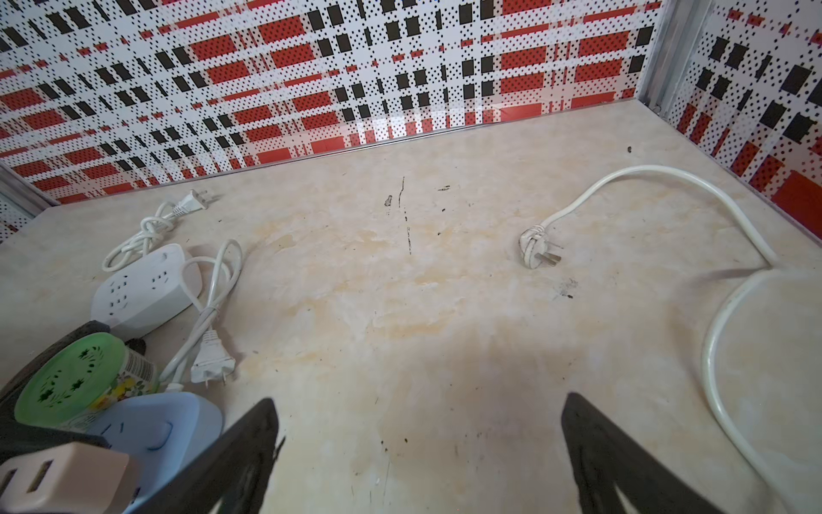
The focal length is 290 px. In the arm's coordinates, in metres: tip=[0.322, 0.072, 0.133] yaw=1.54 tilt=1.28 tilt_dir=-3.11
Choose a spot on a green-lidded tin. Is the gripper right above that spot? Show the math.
Green-lidded tin: at (95, 373)
Spot straight below the gripper: (450, 487)
Error right in the image ≈ -0.268 m
Error up in the image ≈ 0.069 m
Image right, in the arm's axes = (cos(yaw), sin(yaw)) = (cos(1.54), sin(1.54)) = (0.031, 1.000)
Image up, in the arm's axes = (-sin(yaw), cos(yaw)) = (-1.000, 0.031)
Move = error right × image right + error up × image up = -0.268 × (0.031, 1.000) + 0.069 × (-1.000, 0.031) = (-0.077, -0.266) m
New position = tip + move = (0.322, 0.072) + (-0.077, -0.266) = (0.245, -0.194) m
Distance to move = √((-0.077)² + (-0.266)²) = 0.277 m
Lined up (within 0.02 m)? 0.277 ≥ 0.02, so no
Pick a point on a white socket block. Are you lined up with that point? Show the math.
White socket block: at (141, 297)
Spot straight below the gripper: (450, 487)
Error right in the image ≈ -0.310 m
Error up in the image ≈ 0.157 m
Image right, in the arm's axes = (cos(yaw), sin(yaw)) = (cos(1.54), sin(1.54)) = (0.031, 1.000)
Image up, in the arm's axes = (-sin(yaw), cos(yaw)) = (-1.000, 0.031)
Move = error right × image right + error up × image up = -0.310 × (0.031, 1.000) + 0.157 × (-1.000, 0.031) = (-0.167, -0.305) m
New position = tip + move = (0.322, 0.072) + (-0.167, -0.305) = (0.155, -0.233) m
Distance to move = √((-0.167)² + (-0.305)²) = 0.348 m
Lined up (within 0.02 m)? 0.348 ≥ 0.02, so no
